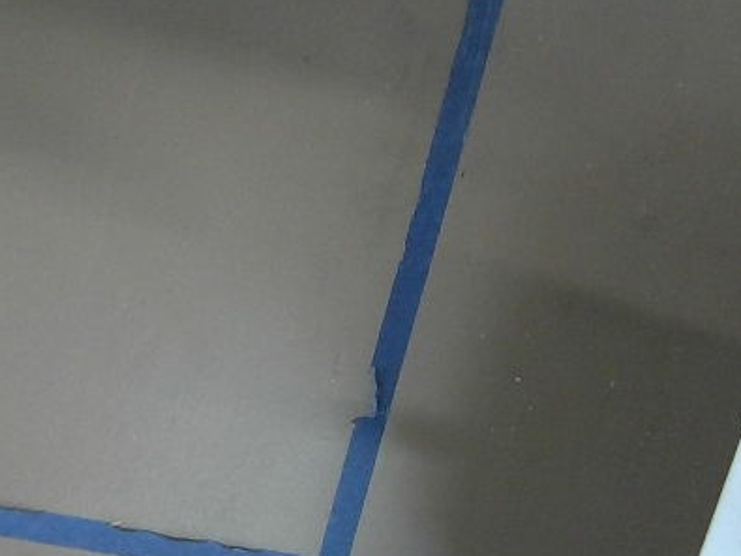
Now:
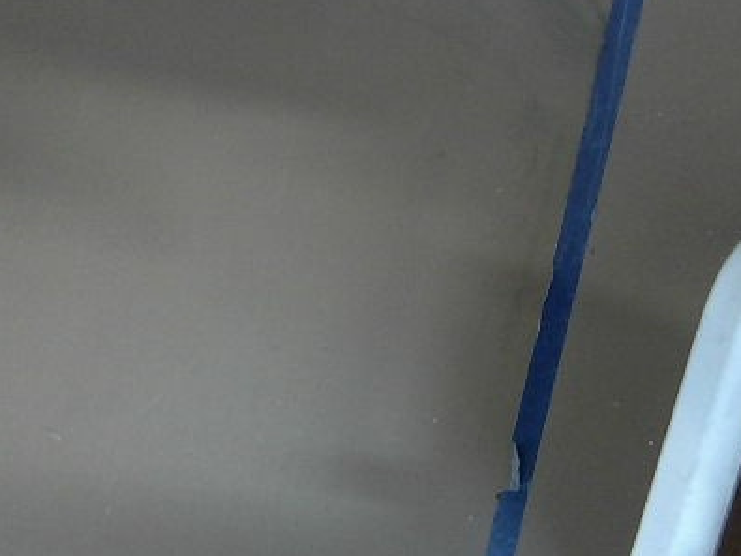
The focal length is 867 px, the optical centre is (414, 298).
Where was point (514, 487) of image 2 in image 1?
[372, 413]
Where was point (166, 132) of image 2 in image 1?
[13, 14]
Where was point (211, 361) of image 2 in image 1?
[53, 258]
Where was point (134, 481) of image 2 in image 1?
out of view
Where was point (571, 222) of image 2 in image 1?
[441, 142]
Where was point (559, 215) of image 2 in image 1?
[429, 134]
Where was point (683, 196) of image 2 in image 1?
[561, 124]
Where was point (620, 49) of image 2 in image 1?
out of view
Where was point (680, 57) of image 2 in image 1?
out of view
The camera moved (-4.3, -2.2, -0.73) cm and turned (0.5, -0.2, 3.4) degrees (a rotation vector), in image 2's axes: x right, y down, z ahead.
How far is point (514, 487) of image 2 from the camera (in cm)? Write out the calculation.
Match in image 1: (372, 413)
Lens distortion: small
With the camera's turn undone = (372, 413) rotated by (-0.5, 0.2, -3.4) degrees = (382, 423)
Shift in x = 382 - 514 = -132 px
Pixels from centre = 382 - 414 = -32 px
Depth = (focal length · move right - pixels from centre · move ahead) / shift = (867 · (-4.3) - (-32) · (-0.73)) / (-132) = (-3728.1 - 23.36) / (-132) = -3751.46 / (-132) = 28.4 cm
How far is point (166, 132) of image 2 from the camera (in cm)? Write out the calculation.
Match in image 1: (13, 14)
Lens distortion: small
With the camera's turn undone = (13, 14) rotated by (-0.5, 0.2, -3.4) degrees = (2, 47)
Shift in x = 2 - 166 = -164 px
Pixels from centre = 2 - 414 = -412 px
Depth = (focal length · move right - pixels from centre · move ahead) / shift = (867 · (-4.3) - (-412) · (-0.73)) / (-164) = (-3728.1 - 300.76) / (-164) = -4028.86 / (-164) = 24.6 cm
